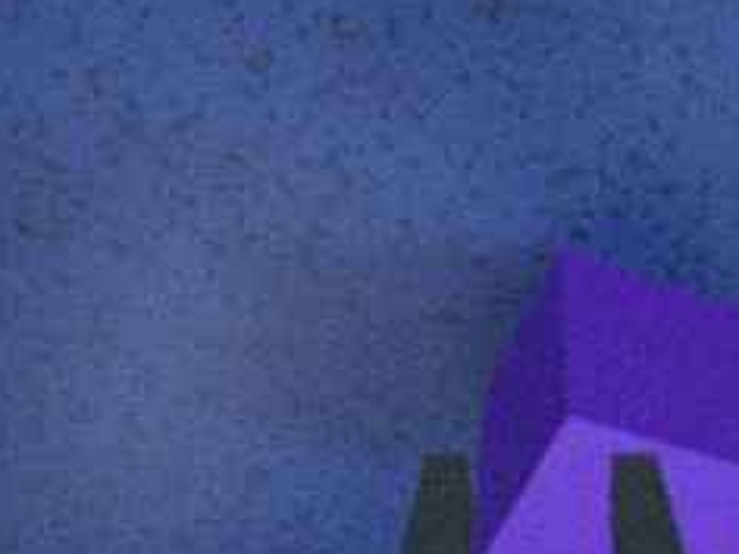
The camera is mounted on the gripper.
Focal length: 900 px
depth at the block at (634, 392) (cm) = 15
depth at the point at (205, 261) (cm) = 20
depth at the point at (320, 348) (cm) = 21
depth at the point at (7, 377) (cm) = 22
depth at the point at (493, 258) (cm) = 18
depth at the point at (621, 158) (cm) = 17
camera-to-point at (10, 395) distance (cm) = 23
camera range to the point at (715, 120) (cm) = 16
